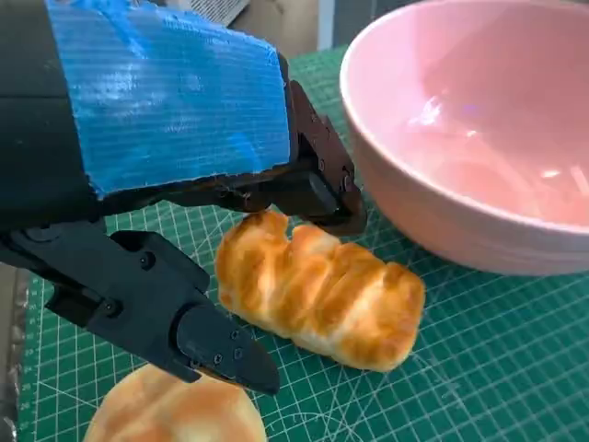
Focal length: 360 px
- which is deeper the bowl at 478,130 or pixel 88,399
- The bowl at 478,130
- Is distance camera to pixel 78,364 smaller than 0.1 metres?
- No
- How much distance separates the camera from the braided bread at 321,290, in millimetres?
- 179 millimetres
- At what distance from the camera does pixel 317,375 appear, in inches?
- 7.5 inches
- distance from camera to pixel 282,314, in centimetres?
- 18.0 centimetres
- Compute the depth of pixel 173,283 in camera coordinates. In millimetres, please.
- 88 millimetres
